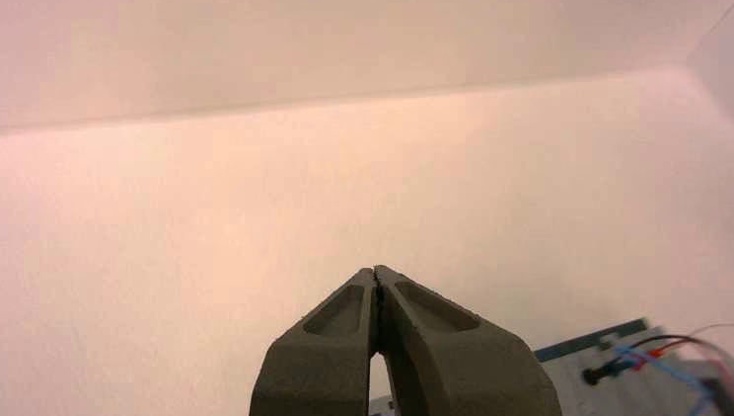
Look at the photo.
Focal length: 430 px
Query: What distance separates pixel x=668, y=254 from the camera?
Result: 0.556 meters
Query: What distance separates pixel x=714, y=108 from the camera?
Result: 0.742 meters
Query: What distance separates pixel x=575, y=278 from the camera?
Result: 0.517 meters
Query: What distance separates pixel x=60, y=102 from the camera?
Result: 0.506 meters
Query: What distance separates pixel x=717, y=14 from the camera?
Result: 0.692 meters
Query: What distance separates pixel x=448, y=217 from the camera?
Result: 0.542 meters
